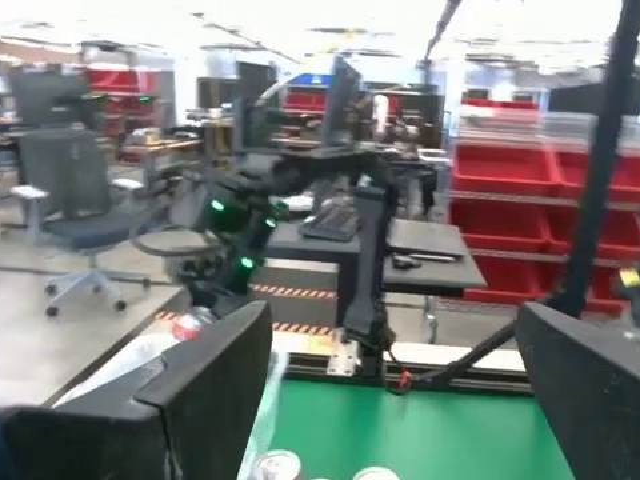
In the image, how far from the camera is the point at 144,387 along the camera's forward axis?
2.56 inches

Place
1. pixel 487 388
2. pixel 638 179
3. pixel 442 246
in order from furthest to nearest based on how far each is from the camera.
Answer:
pixel 638 179, pixel 442 246, pixel 487 388

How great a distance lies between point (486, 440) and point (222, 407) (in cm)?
76.5

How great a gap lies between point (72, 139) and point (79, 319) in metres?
1.232

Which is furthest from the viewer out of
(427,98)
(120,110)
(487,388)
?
(120,110)

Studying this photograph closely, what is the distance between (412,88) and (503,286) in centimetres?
273.6

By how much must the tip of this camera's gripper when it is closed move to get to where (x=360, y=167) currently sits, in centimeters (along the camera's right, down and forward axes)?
(4.5, -13.4, 57.1)

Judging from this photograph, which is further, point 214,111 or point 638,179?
point 214,111

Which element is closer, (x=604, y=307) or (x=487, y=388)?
(x=487, y=388)

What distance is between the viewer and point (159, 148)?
5.139 m

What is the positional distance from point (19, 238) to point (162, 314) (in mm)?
2298

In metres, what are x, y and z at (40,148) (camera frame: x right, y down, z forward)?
(-1.805, -0.593, 2.951)

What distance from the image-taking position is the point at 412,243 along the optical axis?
1.461 meters

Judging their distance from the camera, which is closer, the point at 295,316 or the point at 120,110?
the point at 295,316

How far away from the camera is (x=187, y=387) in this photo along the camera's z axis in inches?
2.58

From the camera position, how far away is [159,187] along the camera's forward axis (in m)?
4.905

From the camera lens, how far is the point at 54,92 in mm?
4173

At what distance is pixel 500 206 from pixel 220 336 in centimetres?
274.7

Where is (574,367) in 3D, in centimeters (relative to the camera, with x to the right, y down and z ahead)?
(4.9, 2.5, 7.9)

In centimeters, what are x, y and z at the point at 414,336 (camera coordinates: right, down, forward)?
(59.8, 61.2, 269.1)

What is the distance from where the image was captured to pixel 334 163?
62.7cm

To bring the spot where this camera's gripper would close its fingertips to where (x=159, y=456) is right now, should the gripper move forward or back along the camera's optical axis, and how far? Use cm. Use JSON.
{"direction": "back", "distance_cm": 4.9}

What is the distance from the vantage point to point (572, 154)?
2.475 meters

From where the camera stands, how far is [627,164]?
2.435 meters

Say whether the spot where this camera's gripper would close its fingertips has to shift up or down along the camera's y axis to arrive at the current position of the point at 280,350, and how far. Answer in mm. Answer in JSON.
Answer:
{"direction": "down", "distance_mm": 159}

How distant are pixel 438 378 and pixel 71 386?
2061mm

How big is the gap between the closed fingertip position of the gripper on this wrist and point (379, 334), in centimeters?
73.8
